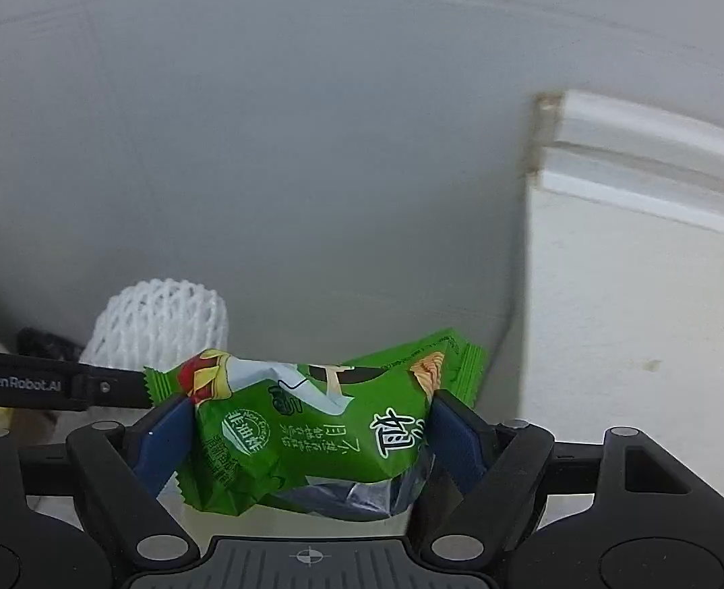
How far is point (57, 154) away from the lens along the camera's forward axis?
426mm

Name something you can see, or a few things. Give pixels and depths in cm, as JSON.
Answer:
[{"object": "white counter", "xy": [681, 353], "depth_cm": 19.8}, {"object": "crumpled green snack packet", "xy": [311, 421], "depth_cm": 11.4}]

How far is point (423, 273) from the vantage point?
433mm

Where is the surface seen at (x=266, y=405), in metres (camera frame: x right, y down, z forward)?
(-0.022, 0.026, 0.116)

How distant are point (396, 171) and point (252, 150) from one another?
11.0 cm

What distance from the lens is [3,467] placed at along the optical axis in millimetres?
65

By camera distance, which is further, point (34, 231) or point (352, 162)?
point (34, 231)

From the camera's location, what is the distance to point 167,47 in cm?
31.0

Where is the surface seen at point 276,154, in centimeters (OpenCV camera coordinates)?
(-6.4, -10.5, 36.6)

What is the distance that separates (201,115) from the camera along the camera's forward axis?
1.152 ft

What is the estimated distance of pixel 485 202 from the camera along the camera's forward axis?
0.356m

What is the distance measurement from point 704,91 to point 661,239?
10.6cm

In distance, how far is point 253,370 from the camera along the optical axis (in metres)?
0.117

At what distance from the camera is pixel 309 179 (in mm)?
377

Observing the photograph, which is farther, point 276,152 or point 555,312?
point 276,152

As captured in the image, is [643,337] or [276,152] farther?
[276,152]

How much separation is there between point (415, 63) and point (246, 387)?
24.2cm

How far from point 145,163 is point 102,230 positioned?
136 millimetres
